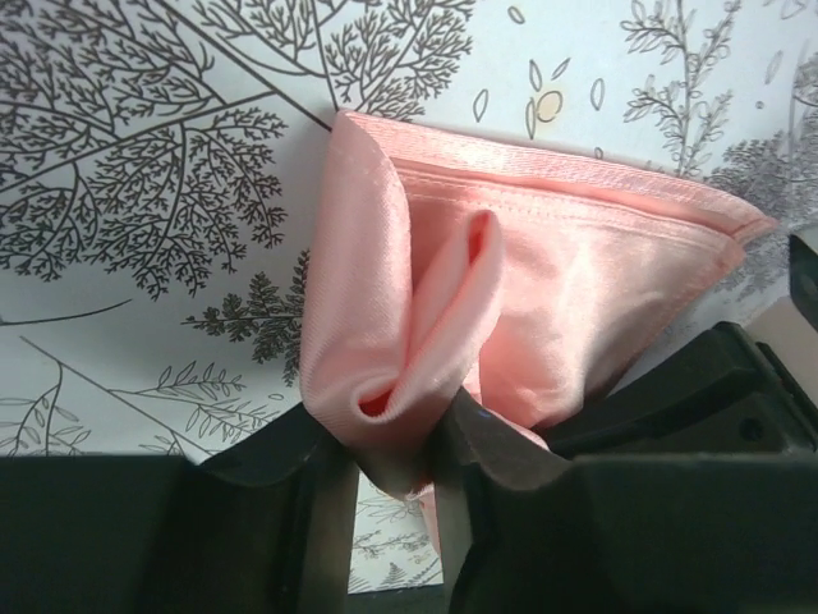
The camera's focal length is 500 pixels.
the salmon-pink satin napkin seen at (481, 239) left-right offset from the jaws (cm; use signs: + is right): 2
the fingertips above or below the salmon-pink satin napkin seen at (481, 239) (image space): below
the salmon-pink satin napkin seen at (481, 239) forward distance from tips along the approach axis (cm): 1
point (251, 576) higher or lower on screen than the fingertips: lower
